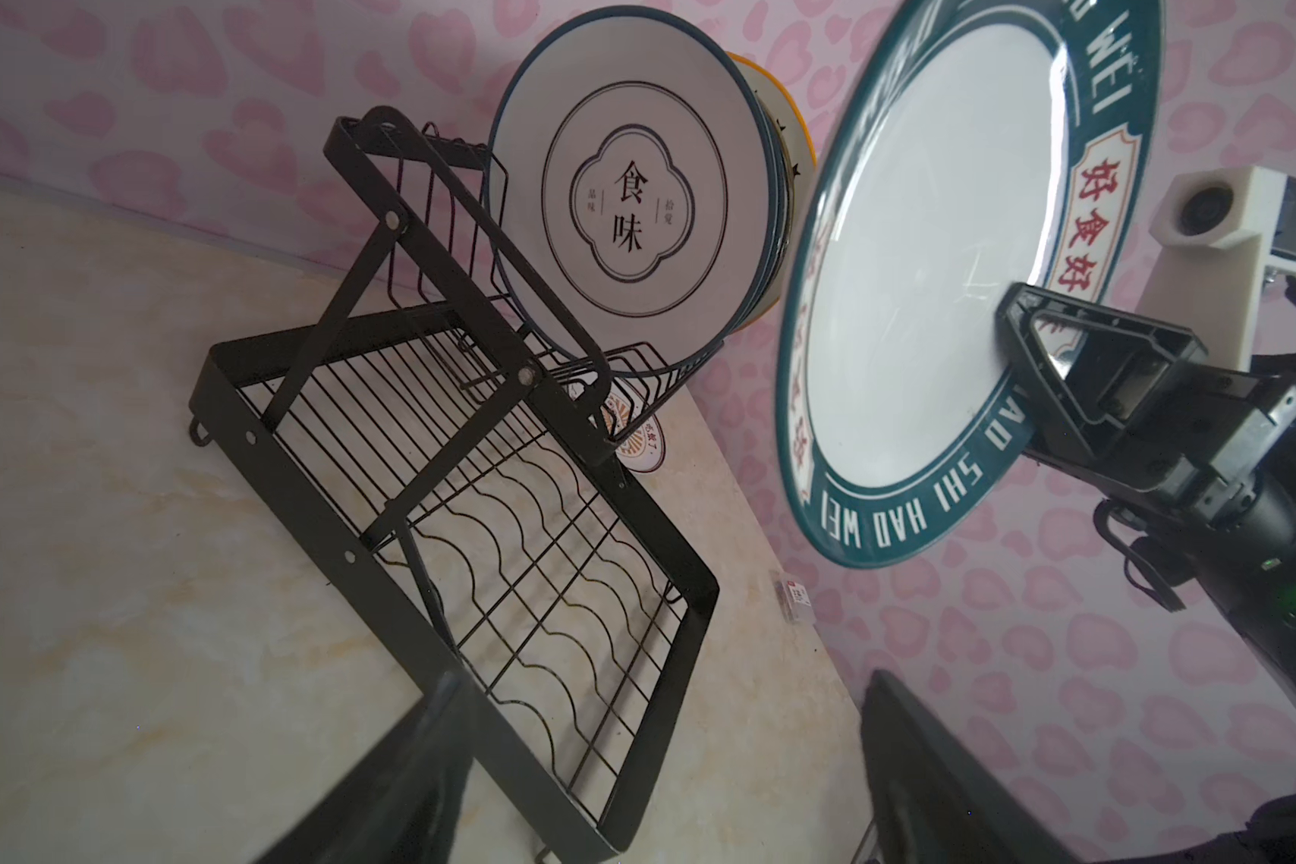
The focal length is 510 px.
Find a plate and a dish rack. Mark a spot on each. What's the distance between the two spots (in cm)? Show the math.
Plate: at (634, 151), depth ≈ 31.8 cm
Dish rack: at (387, 448), depth ≈ 44.2 cm
Offset in the image plane ≈ 28.7 cm
Depth offset = 44.2 - 31.8 = 12.4 cm
Straight-line distance = √(offset in the image plane² + depth offset²) = √(28.7² + 12.4²) = 31.3 cm
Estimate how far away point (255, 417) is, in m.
0.32
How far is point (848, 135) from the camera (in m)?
0.11
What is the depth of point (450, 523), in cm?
43.6
